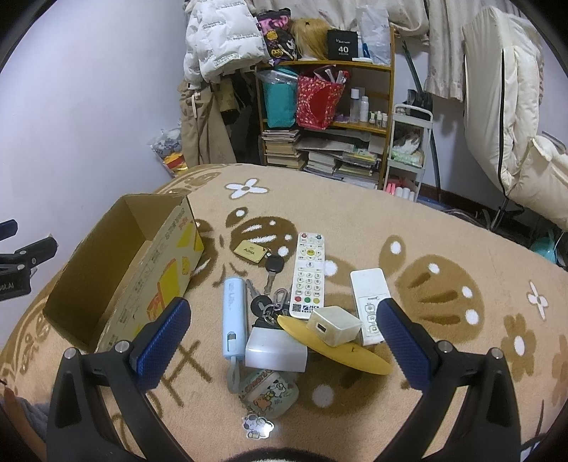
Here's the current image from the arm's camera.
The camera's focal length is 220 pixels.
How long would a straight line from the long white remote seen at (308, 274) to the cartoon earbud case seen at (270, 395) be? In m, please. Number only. 0.163
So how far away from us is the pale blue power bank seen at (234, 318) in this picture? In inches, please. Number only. 9.4
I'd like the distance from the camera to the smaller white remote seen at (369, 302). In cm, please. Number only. 25.1
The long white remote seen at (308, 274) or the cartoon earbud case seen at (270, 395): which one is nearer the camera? cartoon earbud case
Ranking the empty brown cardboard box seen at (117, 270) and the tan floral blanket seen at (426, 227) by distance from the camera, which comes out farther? tan floral blanket
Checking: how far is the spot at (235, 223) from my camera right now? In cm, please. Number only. 39.3
